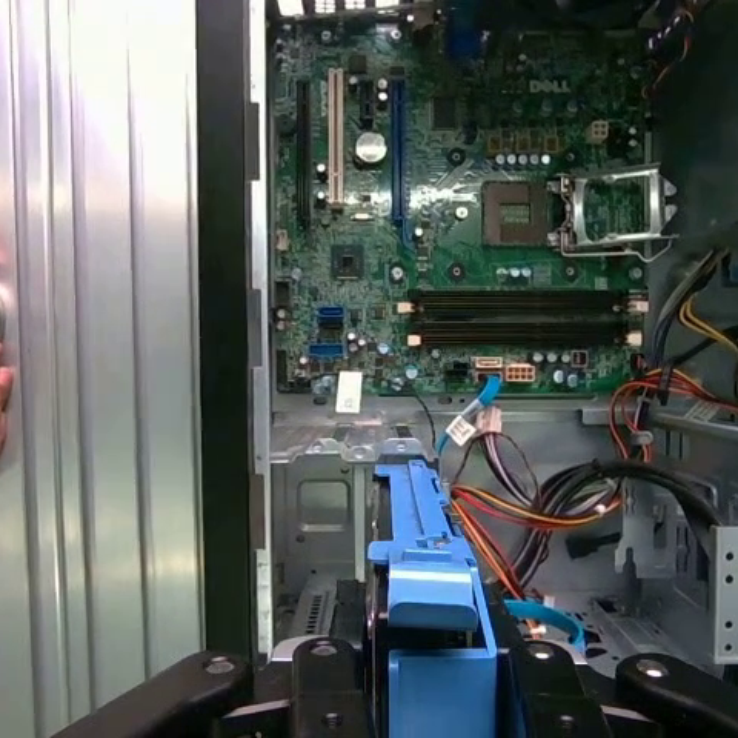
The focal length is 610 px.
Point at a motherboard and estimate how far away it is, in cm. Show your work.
Pixel: (434, 265)
Edges: (458, 33), (458, 392)
Size in the image = 392 - 33 = 359 px
True size ≈ 23.5 cm
Depth = focal length × true size / size in the image = 610 × 23.5 / 359 = 39.9 cm
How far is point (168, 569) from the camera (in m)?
0.425
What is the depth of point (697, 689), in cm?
10.0
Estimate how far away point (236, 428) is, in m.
0.246
